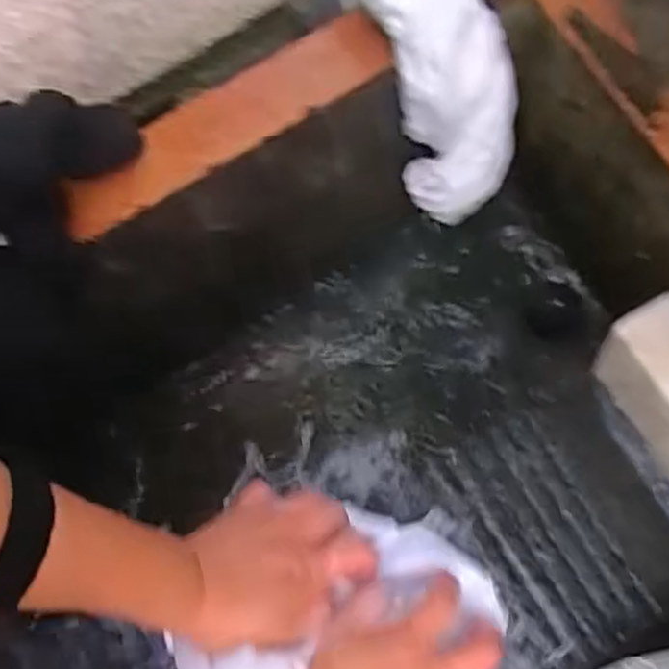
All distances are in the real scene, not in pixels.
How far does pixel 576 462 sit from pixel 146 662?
38.6cm

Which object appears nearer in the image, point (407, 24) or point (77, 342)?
point (407, 24)

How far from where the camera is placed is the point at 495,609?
0.456 metres

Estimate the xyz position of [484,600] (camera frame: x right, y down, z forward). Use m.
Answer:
(0.098, 0.174, 0.458)

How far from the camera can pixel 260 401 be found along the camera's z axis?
74.8cm

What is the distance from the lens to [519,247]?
78.2 centimetres

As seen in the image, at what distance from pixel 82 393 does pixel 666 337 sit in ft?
1.640

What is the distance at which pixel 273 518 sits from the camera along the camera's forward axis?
0.457 metres

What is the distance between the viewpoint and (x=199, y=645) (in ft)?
1.300

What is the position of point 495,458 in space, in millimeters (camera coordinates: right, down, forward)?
(133, 103, 596)

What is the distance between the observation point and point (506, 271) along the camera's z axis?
77.9cm

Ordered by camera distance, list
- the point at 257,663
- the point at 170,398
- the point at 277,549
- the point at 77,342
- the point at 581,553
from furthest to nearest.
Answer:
the point at 170,398
the point at 77,342
the point at 581,553
the point at 277,549
the point at 257,663

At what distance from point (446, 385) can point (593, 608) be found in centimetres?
26.7

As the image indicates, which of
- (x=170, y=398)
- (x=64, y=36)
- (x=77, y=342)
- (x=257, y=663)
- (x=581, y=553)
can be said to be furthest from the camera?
(x=64, y=36)

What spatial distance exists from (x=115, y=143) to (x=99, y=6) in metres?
0.969

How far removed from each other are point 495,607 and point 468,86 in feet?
1.242

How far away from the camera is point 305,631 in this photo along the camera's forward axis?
1.360 feet

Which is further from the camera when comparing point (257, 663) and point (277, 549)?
point (277, 549)

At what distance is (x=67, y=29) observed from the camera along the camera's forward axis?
1395 mm

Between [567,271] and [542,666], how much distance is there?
0.415m

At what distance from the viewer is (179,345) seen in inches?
27.62

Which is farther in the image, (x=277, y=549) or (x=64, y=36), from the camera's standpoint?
(x=64, y=36)

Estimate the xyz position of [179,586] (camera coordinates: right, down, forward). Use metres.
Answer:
(-0.085, 0.139, 0.396)
